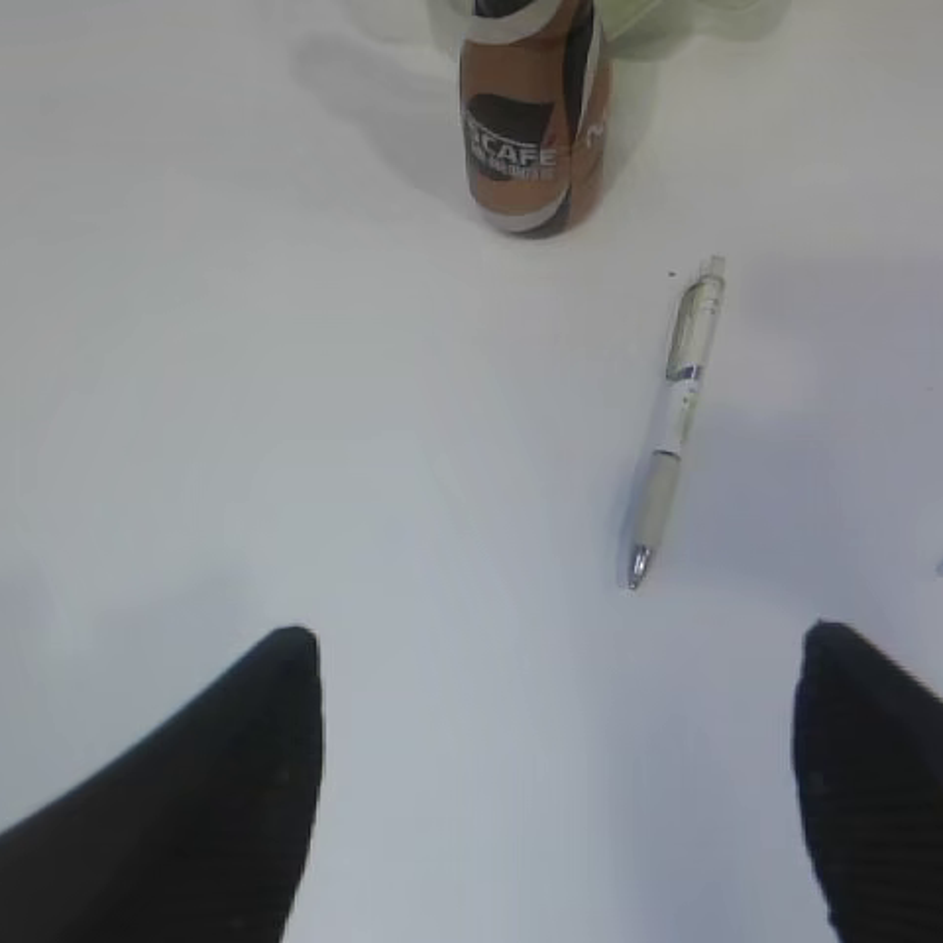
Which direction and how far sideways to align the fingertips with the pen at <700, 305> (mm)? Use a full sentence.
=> I need to move sideways to line up with the pen at <700, 305>, and the move is 62 mm right.
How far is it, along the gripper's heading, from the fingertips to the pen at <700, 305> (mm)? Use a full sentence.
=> Only counting the approach direction, the pen at <700, 305> is forward of the fingertip plane by 294 mm.
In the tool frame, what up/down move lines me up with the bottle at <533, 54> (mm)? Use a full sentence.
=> The gripper's vertical error to the bottle at <533, 54>, expressed in its own frame, is 76 mm up.
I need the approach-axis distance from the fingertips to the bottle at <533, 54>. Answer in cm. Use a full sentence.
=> The along-axis distance from the fingertips to the bottle at <533, 54> works out to 24.9 cm.
